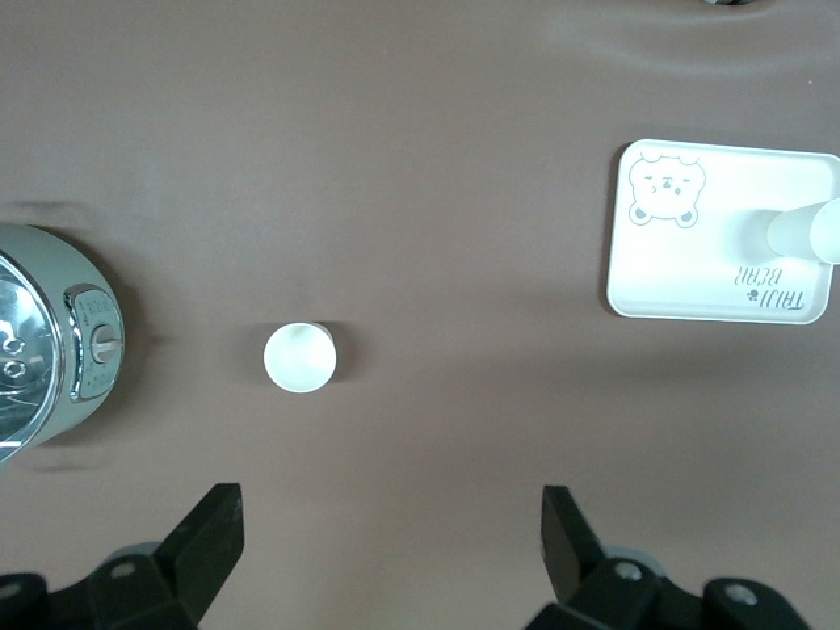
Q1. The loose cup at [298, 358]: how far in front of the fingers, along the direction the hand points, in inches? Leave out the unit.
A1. 15.3

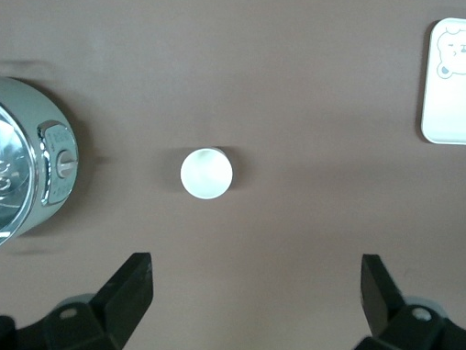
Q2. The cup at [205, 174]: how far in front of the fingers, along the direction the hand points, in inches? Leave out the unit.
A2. 14.7

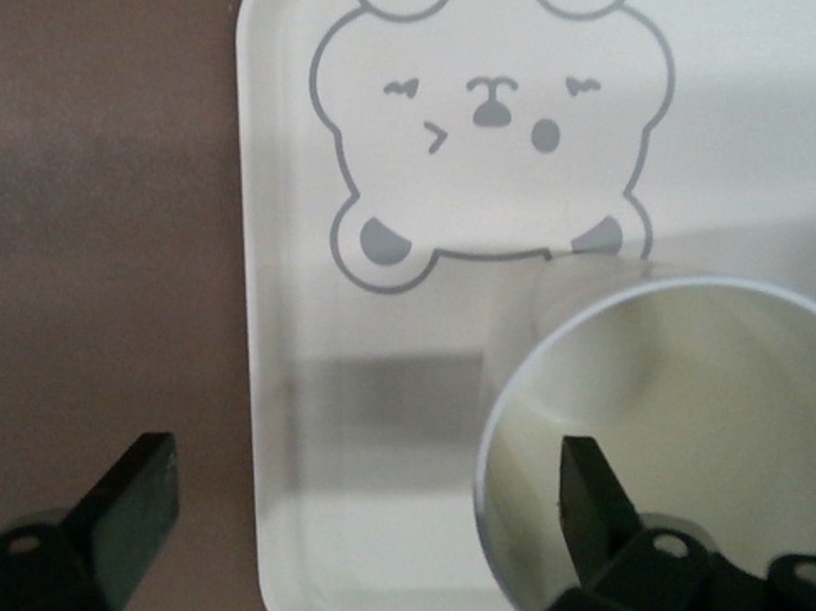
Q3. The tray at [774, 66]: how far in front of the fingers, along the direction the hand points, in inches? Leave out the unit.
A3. 1.1

